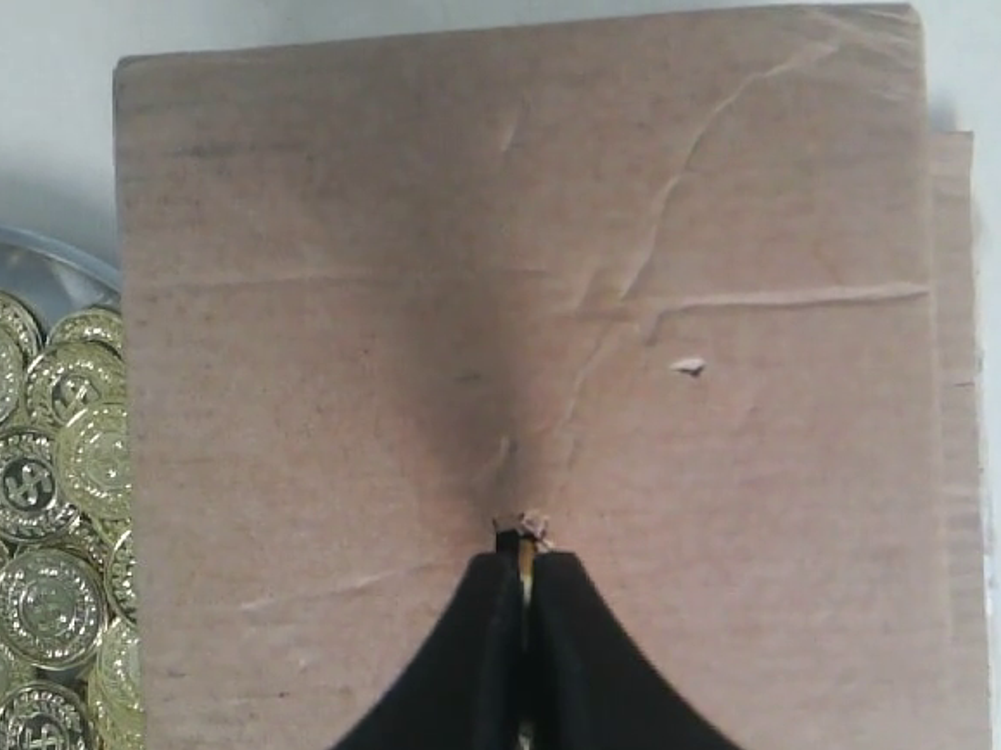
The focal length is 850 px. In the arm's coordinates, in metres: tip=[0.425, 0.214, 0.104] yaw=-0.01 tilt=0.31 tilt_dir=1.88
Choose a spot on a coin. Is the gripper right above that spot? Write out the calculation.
Coin: at (49, 603)
Going straight down, the gripper lands at: (535, 584)
Gap right in the picture ~ -0.142 m
Gap up in the picture ~ -0.040 m
Picture right, in the arm's axes = (cos(yaw), sin(yaw)) = (cos(-0.01), sin(-0.01)) = (1.000, -0.010)
Picture up, in the arm's axes = (-sin(yaw), cos(yaw)) = (0.010, 1.000)
Move = gap right * picture right + gap up * picture up = -0.142 * (1.000, -0.010) + (-0.040) * (0.010, 1.000) = (-0.142, -0.039) m
New position = tip + move = (0.425, 0.214) + (-0.142, -0.039) = (0.283, 0.175) m
Length of the move = sqrt((-0.142)**2 + (-0.039)**2) = 0.147 m
Lined up (within 0.02 m)? 0.147 >= 0.02, so no
